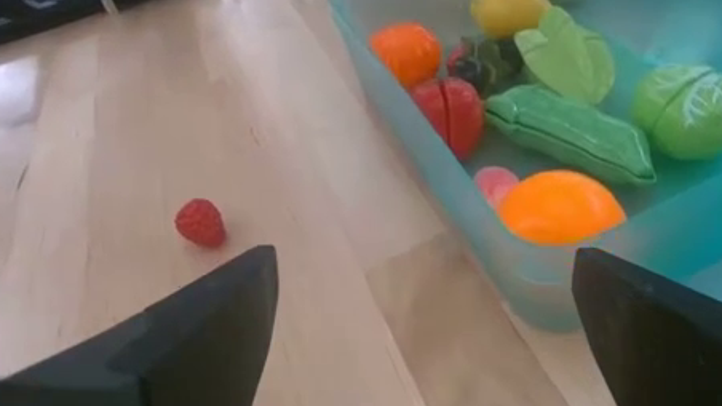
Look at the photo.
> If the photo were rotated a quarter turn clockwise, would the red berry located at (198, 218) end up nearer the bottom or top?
top
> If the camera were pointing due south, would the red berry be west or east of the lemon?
east
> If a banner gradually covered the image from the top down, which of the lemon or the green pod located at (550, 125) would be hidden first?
the lemon
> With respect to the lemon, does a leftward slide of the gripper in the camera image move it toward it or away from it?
away from it
